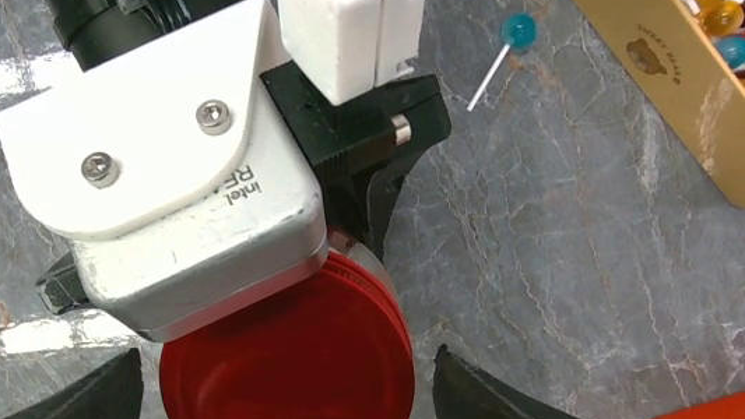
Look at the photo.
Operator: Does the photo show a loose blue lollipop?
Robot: yes
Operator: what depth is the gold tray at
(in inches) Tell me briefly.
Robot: The camera sees the gold tray at a depth of 8.5 inches.
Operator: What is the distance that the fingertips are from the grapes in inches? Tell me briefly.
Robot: I can't see the grapes here.
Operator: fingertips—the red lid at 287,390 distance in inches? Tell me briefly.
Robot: The Euclidean distance from the gripper fingertips to the red lid at 287,390 is 0.6 inches.
